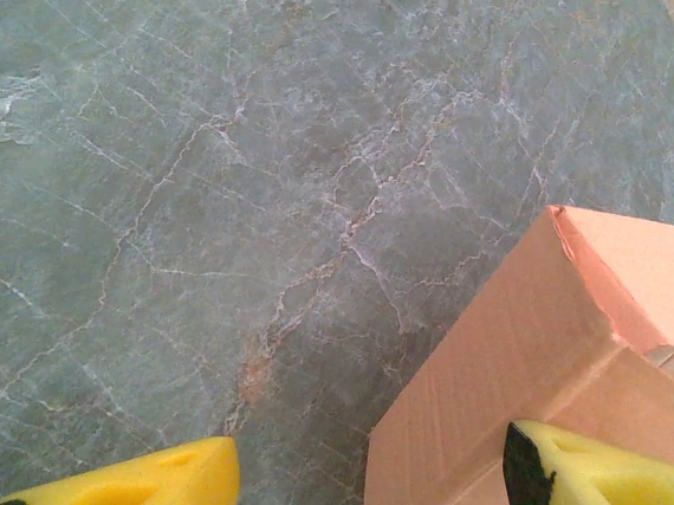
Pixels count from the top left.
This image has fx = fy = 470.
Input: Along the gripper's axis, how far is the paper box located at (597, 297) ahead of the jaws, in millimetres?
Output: I'd say 11 mm.
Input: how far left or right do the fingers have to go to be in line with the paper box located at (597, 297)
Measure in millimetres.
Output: It comes to 44 mm to the right.
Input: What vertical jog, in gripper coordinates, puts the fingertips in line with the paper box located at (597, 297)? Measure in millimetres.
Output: It's 28 mm up in the gripper's frame.
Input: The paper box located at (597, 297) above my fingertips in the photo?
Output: Yes.
